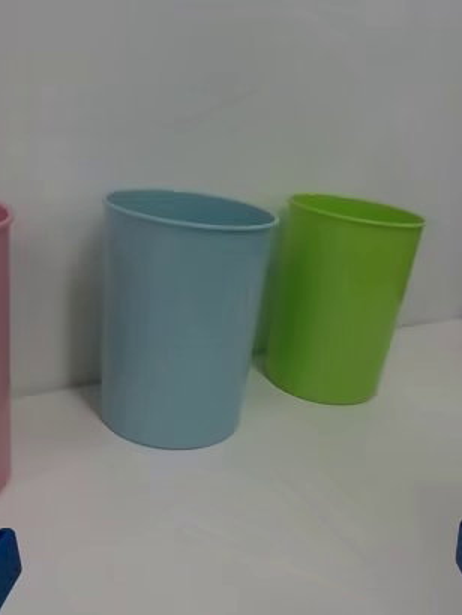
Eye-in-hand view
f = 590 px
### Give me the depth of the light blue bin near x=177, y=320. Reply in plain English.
Its depth is about 0.492 metres.

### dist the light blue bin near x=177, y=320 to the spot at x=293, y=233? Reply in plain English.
0.224 metres

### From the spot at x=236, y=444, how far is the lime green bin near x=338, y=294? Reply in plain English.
About 0.192 metres.

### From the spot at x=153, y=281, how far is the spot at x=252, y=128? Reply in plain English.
My estimate is 0.257 metres.

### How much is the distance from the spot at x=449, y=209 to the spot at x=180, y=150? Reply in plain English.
roughly 0.480 metres

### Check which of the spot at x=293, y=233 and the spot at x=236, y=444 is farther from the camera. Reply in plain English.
It would be the spot at x=293, y=233.

